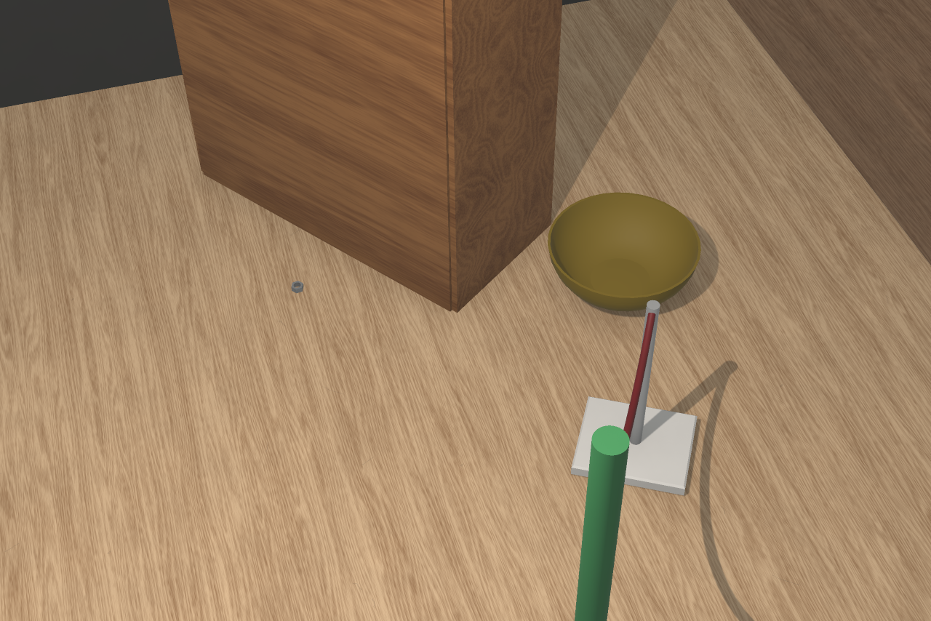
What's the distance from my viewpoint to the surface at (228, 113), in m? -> 1.6 metres
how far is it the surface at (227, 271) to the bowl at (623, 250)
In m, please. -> 0.5 metres
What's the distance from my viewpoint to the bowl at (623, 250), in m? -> 1.7 metres
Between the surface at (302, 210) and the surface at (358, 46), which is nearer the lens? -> the surface at (358, 46)
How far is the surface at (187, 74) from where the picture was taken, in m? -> 1.6 metres
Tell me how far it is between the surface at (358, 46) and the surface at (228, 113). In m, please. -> 0.3 metres
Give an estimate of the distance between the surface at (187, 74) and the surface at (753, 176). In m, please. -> 0.7 metres
